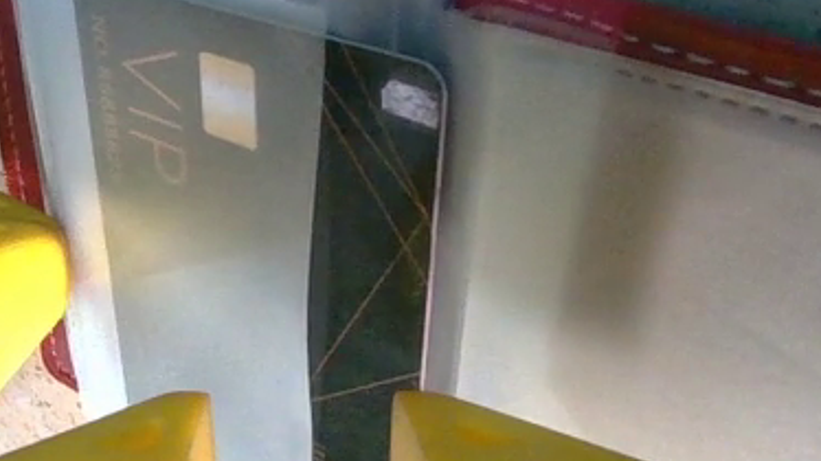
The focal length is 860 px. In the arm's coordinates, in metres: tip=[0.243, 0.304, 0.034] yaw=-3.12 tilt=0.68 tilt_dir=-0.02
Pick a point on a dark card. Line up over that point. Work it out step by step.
Dark card: at (378, 218)
Spot straight below the gripper: (374, 366)
Error right in the picture ≈ -0.001 m
Error up in the picture ≈ 0.020 m
Picture right, in the arm's axes = (cos(yaw), sin(yaw)) = (cos(-3.12), sin(-3.12)) = (-1.000, -0.022)
Picture up, in the arm's axes = (-sin(yaw), cos(yaw)) = (0.022, -1.000)
Move = error right * picture right + error up * picture up = -0.001 * (-1.000, -0.022) + 0.020 * (0.022, -1.000) = (0.001, -0.020) m
Goal = tip + move = (0.243, 0.304) + (0.001, -0.020) = (0.244, 0.284) m
Length of the move = sqrt(0.001^2 + (-0.020)^2) = 0.02002 m
Already lined up (within 0.02 m)? 0.02002 >= 0.02, so no
